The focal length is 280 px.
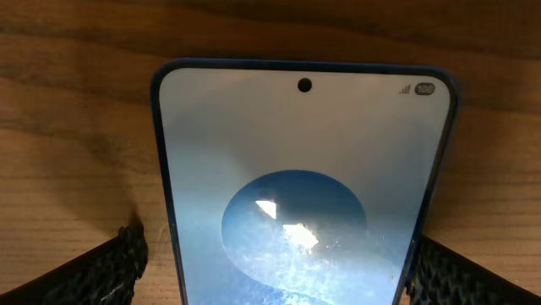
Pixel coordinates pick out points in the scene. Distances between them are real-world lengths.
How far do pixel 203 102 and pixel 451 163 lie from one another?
7.4 cm

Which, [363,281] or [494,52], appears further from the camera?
[363,281]

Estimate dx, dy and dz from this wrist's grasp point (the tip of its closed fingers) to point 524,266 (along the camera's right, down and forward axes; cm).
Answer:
(9.2, 0.7, 0.3)

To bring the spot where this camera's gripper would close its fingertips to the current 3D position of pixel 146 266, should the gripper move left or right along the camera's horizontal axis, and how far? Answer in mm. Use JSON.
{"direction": "left", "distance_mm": 45}

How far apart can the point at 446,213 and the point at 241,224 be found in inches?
2.63

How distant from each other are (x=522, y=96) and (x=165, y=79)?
95 millimetres

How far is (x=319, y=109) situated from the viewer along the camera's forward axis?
7.1 centimetres

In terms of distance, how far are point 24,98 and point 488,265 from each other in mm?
158

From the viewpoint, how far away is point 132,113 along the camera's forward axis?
0.251 feet

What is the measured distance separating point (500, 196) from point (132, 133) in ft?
0.377

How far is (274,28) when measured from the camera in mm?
68

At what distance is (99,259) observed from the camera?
0.250 ft

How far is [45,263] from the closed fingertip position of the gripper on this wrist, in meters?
0.082

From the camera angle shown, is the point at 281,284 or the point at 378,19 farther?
the point at 281,284

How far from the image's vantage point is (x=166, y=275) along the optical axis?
0.101m

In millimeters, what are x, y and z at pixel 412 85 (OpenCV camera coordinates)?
(35, -17, 68)

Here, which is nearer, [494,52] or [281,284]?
[494,52]

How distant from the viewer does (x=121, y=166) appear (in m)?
0.083

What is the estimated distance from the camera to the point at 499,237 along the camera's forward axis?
0.304 ft

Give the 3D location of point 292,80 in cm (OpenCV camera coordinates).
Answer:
(0.5, -1.8, 6.9)

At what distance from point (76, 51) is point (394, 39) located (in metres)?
0.081

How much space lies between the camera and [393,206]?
0.081 meters

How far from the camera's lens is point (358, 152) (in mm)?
75

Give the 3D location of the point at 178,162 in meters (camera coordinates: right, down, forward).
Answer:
(-0.026, 0.003, 0.078)
